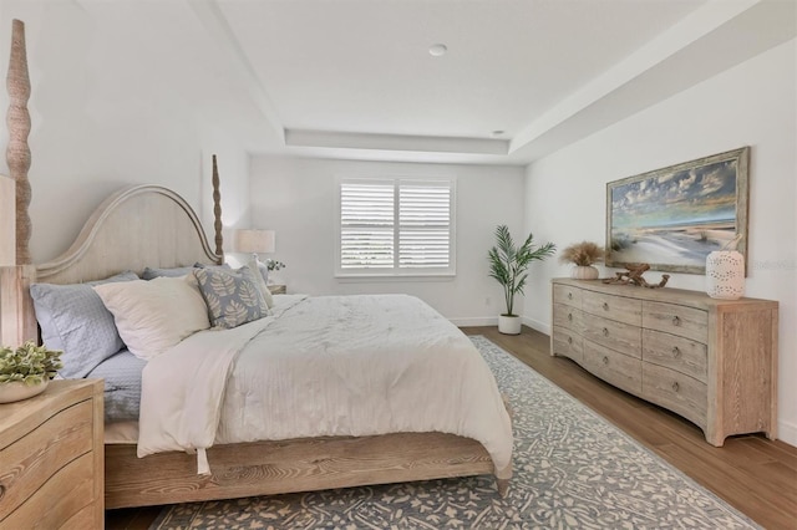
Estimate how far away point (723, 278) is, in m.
2.305
